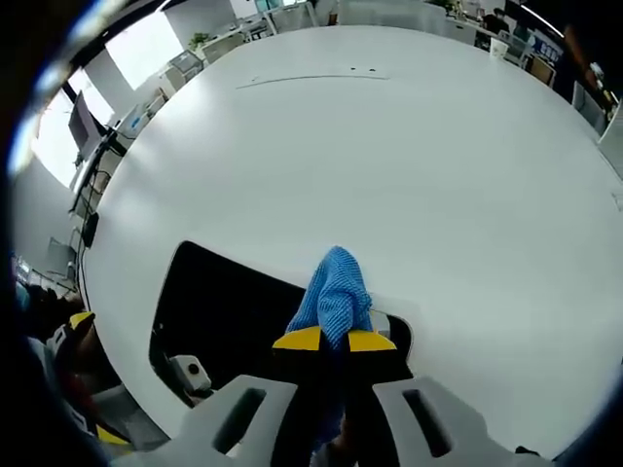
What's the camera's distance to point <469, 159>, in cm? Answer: Close to 16.5 cm.
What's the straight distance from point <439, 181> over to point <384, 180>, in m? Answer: Just about 0.053 m.
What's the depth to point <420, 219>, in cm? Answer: Close to 15.0 cm.
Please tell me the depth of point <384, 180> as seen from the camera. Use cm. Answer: The camera is 16.9 cm from point <384, 180>.
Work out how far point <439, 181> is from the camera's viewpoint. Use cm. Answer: 16.0 cm or so.
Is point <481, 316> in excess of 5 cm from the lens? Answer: Yes.
